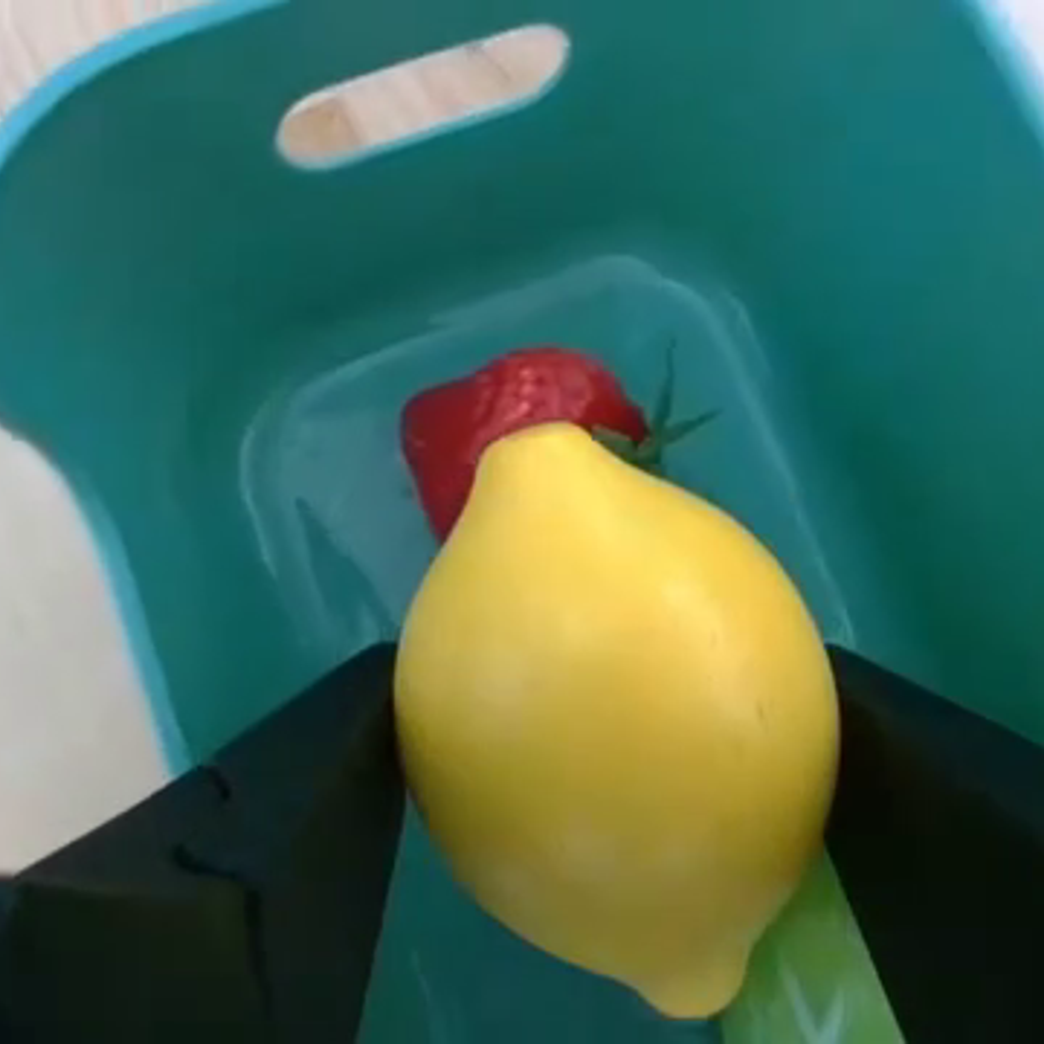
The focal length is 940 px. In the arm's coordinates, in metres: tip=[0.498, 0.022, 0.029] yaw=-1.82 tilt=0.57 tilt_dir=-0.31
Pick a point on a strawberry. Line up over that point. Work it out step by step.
Strawberry: at (511, 390)
Where the gripper would land: (616, 694)
Error right in the image ~ -0.012 m
Error up in the image ~ 0.040 m
Image right, in the arm's axes = (cos(yaw), sin(yaw)) = (cos(-1.82), sin(-1.82)) = (-0.247, -0.969)
Image up, in the arm's axes = (-sin(yaw), cos(yaw)) = (0.969, -0.247)
Move = error right * image right + error up * image up = -0.012 * (-0.247, -0.969) + 0.040 * (0.969, -0.247) = (0.042, 0.002) m
Target = tip + move = (0.498, 0.022) + (0.042, 0.002) = (0.540, 0.024) m
Length of the move = sqrt(0.042**2 + 0.002**2) = 0.042 m
Lined up to begin with (within 0.02 m)? 0.042 >= 0.02, so no
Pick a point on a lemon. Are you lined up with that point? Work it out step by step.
Lemon: at (616, 752)
Where the gripper would land: (616, 694)
Error right in the image ~ -0.004 m
Error up in the image ~ -0.006 m
Image right, in the arm's axes = (cos(yaw), sin(yaw)) = (cos(-1.82), sin(-1.82)) = (-0.247, -0.969)
Image up, in the arm's axes = (-sin(yaw), cos(yaw)) = (0.969, -0.247)
Move = error right * image right + error up * image up = -0.004 * (-0.247, -0.969) + (-0.006) * (0.969, -0.247) = (-0.005, 0.005) m
Target = tip + move = (0.498, 0.022) + (-0.005, 0.005) = (0.493, 0.027) m
Length of the move = sqrt((-0.005)**2 + 0.005**2) = 0.007 m
Lined up (within 0.02 m)? 0.007 < 0.02, so yes
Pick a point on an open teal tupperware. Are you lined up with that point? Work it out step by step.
Open teal tupperware: at (73, 381)
Where the gripper would land: (616, 694)
Error right in the image ~ -0.061 m
Error up in the image ~ 0.033 m
Image right, in the arm's axes = (cos(yaw), sin(yaw)) = (cos(-1.82), sin(-1.82)) = (-0.247, -0.969)
Image up, in the arm's axes = (-sin(yaw), cos(yaw)) = (0.969, -0.247)
Move = error right * image right + error up * image up = -0.061 * (-0.247, -0.969) + 0.033 * (0.969, -0.247) = (0.047, 0.051) m
Target = tip + move = (0.498, 0.022) + (0.047, 0.051) = (0.545, 0.073) m
Length of the move = sqrt(0.047**2 + 0.051**2) = 0.069 m
Lined up (within 0.02 m)? 0.069 >= 0.02, so no
